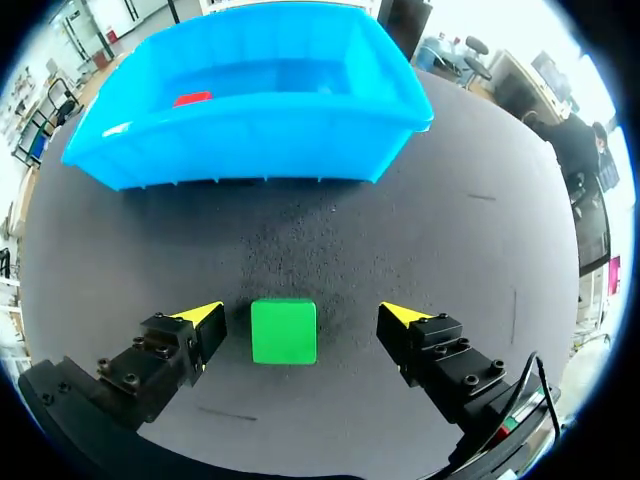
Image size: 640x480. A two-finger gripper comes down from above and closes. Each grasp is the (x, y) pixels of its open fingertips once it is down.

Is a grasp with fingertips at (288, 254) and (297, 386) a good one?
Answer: Yes

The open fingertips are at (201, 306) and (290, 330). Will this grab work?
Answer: No

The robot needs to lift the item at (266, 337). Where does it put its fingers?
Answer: [[240, 322], [334, 324]]

